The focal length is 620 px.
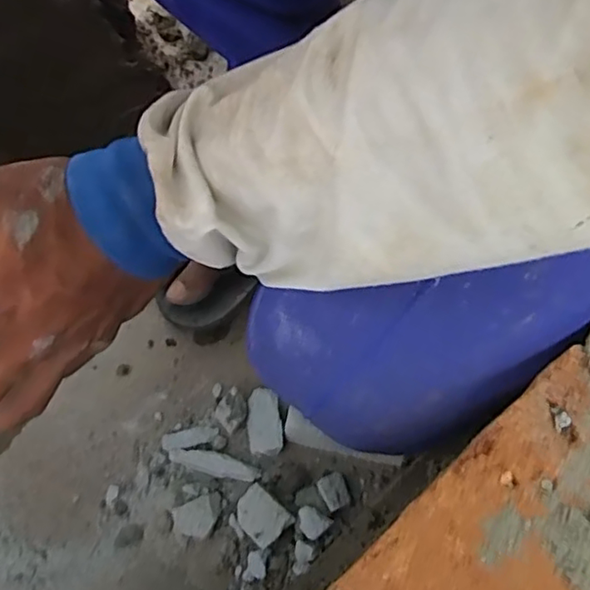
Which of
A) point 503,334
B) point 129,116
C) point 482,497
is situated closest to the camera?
point 482,497

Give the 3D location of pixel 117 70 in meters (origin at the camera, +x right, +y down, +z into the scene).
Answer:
(-0.170, -0.217, 0.596)

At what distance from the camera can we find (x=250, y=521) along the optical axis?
46.0cm

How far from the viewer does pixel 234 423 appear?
0.502 metres

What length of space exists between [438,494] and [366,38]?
0.549 feet

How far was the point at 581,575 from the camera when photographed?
0.213 m

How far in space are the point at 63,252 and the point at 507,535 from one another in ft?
0.735

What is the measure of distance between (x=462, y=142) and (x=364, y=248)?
0.194 ft

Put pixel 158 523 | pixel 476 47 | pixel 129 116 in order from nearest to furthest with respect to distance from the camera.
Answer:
pixel 476 47
pixel 158 523
pixel 129 116

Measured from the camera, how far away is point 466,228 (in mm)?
196

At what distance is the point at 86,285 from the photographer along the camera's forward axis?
0.992 feet

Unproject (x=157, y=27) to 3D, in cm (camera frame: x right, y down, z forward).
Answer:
(-16.0, -31.3, 71.7)

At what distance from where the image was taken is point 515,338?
25.4cm

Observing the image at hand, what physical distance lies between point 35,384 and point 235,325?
0.829 ft

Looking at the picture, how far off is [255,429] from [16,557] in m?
0.201

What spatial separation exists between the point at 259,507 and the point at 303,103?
1.087ft

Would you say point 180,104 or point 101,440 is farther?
point 101,440

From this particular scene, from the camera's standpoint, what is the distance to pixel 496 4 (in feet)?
0.567

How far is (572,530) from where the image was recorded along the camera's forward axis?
0.721ft

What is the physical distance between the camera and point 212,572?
458 mm

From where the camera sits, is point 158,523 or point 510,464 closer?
point 510,464

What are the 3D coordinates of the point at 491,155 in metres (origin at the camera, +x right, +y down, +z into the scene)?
(0.059, -0.042, 0.180)

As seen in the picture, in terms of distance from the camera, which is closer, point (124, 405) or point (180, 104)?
point (180, 104)
